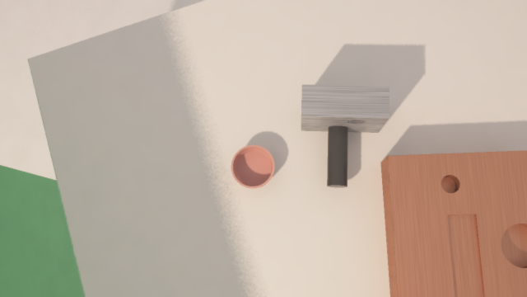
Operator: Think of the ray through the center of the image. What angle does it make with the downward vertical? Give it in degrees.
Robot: 11 deg
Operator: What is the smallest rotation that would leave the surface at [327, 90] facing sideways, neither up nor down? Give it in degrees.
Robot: 90 deg
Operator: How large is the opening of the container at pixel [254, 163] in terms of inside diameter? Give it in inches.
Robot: 1.5 in
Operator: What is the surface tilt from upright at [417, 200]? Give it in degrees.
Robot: 90 deg
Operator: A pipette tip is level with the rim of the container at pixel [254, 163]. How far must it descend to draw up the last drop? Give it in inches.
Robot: 0.6 in
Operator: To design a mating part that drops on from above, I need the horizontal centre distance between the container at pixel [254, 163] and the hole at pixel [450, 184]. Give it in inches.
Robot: 7.0 in
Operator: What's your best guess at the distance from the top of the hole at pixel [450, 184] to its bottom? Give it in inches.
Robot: 0.5 in
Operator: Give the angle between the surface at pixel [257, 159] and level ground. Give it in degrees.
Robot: 0 deg
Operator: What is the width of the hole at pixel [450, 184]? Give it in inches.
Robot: 0.6 in
